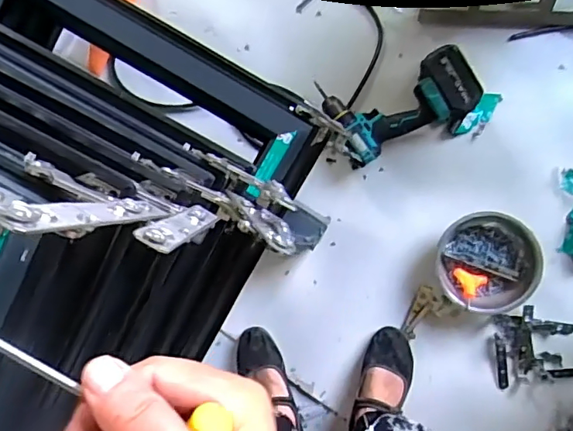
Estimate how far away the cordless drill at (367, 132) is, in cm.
95.3
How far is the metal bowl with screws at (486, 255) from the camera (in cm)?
96.2
